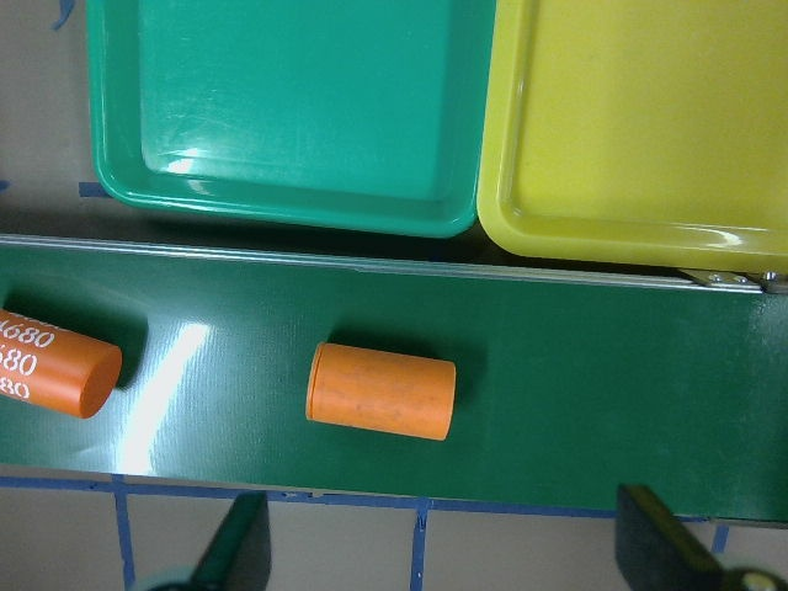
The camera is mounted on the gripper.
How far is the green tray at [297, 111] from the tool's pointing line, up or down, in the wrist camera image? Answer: Looking through the wrist camera, the vertical separation between the gripper's forward line and the green tray at [297, 111] is 0.153 m up.
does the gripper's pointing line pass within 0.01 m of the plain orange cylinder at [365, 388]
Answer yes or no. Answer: no
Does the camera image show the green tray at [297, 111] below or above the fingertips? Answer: In the camera image, the green tray at [297, 111] is above the fingertips.
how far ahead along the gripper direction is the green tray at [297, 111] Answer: Along the gripper's pointing direction, the green tray at [297, 111] lies ahead of the fingertips by 0.231 m.
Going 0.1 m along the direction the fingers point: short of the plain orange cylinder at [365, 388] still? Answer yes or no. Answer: yes
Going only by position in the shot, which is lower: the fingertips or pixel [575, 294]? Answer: The fingertips are lower in the shot.
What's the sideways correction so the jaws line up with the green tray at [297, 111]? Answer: Centering the tool tip on the green tray at [297, 111] calls for a sideways translation of 0.077 m left.
